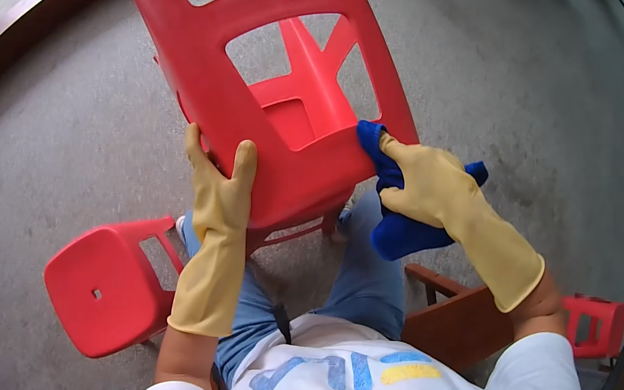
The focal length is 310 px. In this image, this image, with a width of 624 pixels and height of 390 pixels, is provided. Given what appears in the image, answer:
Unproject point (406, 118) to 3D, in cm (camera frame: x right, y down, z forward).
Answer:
(13.8, -11.1, 43.1)

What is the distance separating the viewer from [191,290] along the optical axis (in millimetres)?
338

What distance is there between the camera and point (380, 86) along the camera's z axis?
40.0 centimetres

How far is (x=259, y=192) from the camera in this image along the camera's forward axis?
364mm

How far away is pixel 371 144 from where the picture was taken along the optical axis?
1.222ft

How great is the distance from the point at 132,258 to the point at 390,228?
55.9cm

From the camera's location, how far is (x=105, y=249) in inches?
23.30

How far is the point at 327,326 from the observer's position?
1.582 ft

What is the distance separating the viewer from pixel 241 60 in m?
1.258

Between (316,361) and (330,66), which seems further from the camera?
(330,66)

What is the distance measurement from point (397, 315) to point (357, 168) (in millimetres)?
382

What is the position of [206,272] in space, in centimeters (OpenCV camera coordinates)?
(-12.4, 9.1, 34.5)

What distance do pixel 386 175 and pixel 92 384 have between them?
1.407 meters

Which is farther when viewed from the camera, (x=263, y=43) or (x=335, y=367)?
(x=263, y=43)

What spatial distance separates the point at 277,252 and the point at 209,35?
89.9 cm

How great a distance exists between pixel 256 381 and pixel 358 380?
0.336 feet

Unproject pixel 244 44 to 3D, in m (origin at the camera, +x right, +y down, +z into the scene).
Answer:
(-0.293, -0.697, 1.288)

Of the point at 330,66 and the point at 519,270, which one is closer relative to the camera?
the point at 519,270

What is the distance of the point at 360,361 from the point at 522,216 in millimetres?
1663

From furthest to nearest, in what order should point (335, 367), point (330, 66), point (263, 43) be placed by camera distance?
point (263, 43) > point (330, 66) > point (335, 367)

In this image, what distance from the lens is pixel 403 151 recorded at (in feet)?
1.130

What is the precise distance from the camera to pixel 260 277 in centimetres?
111.4

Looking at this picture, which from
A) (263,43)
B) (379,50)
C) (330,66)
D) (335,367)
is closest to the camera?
(335,367)
